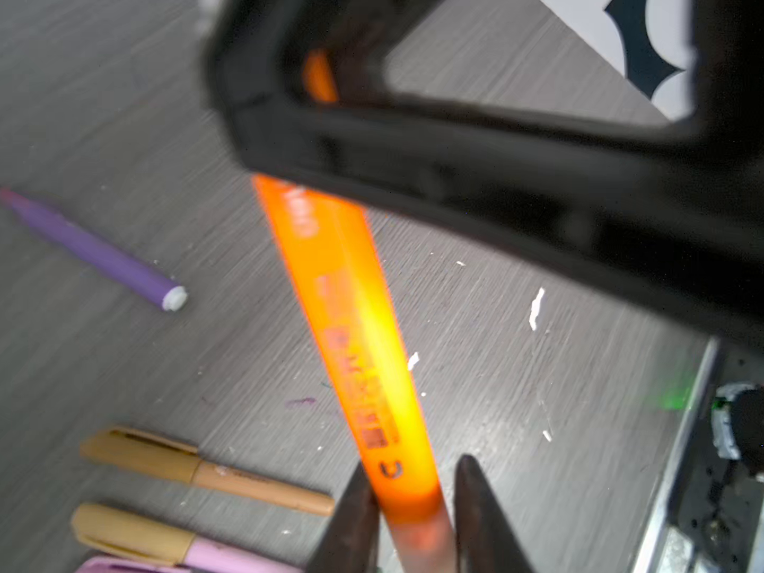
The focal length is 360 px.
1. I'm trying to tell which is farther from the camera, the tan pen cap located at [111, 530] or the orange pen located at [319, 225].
tan pen cap
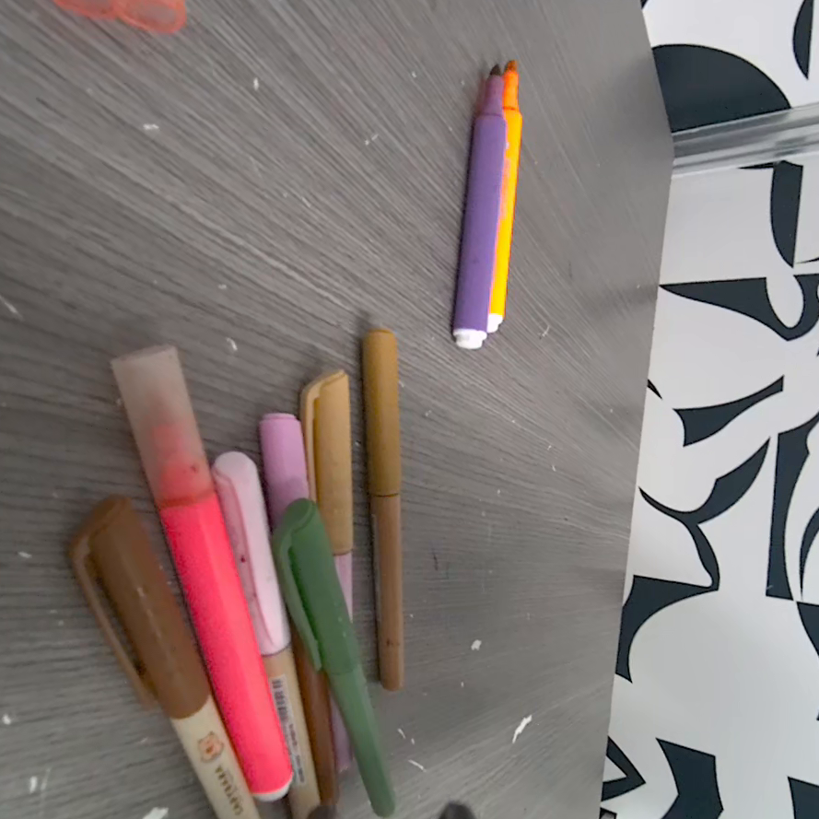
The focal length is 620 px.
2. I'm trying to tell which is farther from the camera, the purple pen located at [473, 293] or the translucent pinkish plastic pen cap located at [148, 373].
purple pen
